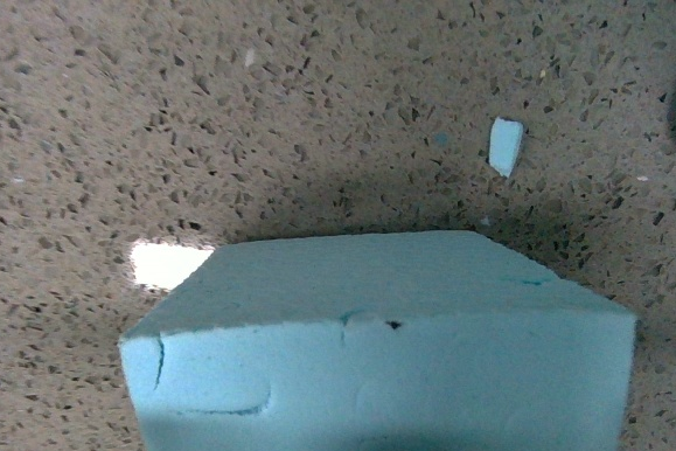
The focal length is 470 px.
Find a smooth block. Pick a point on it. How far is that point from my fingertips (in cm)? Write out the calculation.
Where the fingertips would meet: at (345, 390), depth ≈ 10.0 cm
Smooth block: at (387, 396), depth ≈ 5.4 cm
Forward = object depth − fingertip depth = 5.4 − 10.0 = -4.6 cm
Right of the fingertips ≈ 0.1 cm
Down from the fingertips ≈ -1.0 cm
Total distance = √(forward² + right² + down²) = √((-4.6)² + 0.1² + (-1.0)²) = 4.7 cm
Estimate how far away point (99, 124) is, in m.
0.102
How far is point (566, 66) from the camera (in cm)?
9.5
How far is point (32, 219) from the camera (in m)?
0.108
